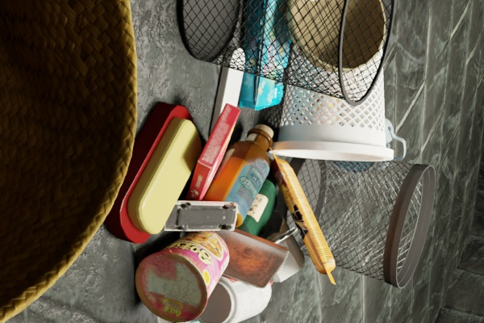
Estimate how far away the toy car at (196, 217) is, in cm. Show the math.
Opposite edges: (169, 216), (237, 215)
True size across the view ≈ 8.7 cm
Apparent size = √((237 − 169)² + (216 − 215)²) = 68 px
Focal length ≈ 740 px
Depth = focal length × true size / apparent size = 740 × 8.7 / 68 = 94.7 cm
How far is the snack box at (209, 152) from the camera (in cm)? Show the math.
Opposite edges: (235, 106), (191, 200)
True size across the view ≈ 13.1 cm
Apparent size = √((235 − 191)² + (200 − 106)²) = 104 px
Depth = focal length × true size / apparent size = 740 × 13.1 / 104 = 93.2 cm
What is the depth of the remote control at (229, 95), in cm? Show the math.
Opposite edges: (222, 65), (211, 128)
True size across the view ≈ 8.6 cm
Apparent size = √((222 − 211)² + (128 − 65)²) = 64 px
Depth = focal length × true size / apparent size = 740 × 8.6 / 64 = 99.4 cm
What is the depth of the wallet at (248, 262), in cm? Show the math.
Opposite edges: (216, 233), (286, 256)
True size across the view ≈ 10.3 cm
Apparent size = √((286 − 216)² + (256 − 233)²) = 74 px
Depth = focal length × true size / apparent size = 740 × 10.3 / 74 = 103.0 cm
